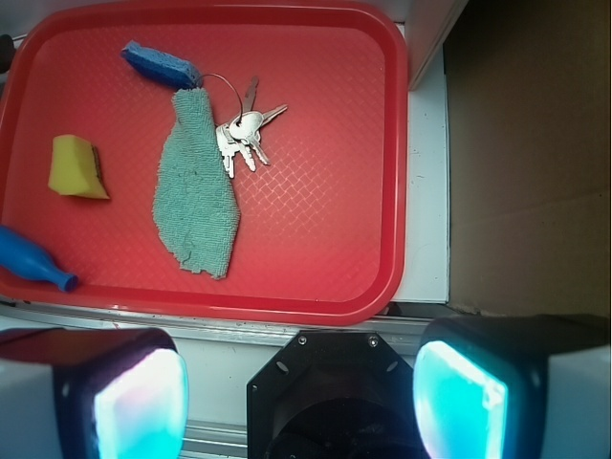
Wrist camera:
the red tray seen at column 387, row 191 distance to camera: 29.3 centimeters
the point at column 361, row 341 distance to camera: 26.4 centimeters
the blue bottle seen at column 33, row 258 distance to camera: 27.4 centimeters
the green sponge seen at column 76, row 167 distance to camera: 27.2 centimeters
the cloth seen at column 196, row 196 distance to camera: 29.0 centimeters
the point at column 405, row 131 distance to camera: 29.3 centimeters
